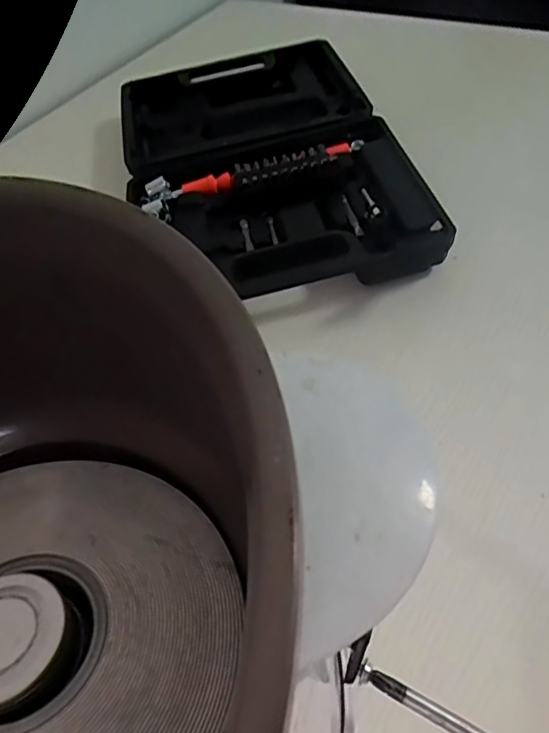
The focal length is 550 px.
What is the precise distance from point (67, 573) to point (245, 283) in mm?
222

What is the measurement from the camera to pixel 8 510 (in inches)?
7.27

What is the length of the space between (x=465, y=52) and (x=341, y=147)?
0.279m

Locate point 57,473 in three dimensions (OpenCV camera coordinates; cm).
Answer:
(-7.7, 3.8, 19.4)

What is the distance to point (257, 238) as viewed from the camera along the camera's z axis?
40.3 cm

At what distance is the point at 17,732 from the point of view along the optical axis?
0.137m

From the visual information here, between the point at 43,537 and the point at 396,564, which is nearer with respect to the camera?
the point at 396,564

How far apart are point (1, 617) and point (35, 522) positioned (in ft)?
0.113

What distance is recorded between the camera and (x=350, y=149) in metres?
0.440

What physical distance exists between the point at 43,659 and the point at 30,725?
1.5 cm

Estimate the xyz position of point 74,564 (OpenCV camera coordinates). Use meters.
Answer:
(-0.062, 0.061, 0.170)

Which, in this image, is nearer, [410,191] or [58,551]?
[58,551]

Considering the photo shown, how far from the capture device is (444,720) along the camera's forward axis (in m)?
0.168

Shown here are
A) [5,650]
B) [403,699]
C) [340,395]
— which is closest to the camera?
[340,395]

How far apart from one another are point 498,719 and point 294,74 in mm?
547

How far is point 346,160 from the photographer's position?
43.5 centimetres

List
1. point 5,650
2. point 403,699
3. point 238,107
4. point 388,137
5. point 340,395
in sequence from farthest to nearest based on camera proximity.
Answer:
point 238,107 → point 388,137 → point 403,699 → point 5,650 → point 340,395

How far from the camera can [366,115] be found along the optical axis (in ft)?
1.495

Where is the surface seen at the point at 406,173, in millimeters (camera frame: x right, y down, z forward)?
(94, -138, 391)

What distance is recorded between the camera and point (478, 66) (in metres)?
0.603

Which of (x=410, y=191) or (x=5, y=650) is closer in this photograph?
(x=5, y=650)

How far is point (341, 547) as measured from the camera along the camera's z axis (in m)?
0.095
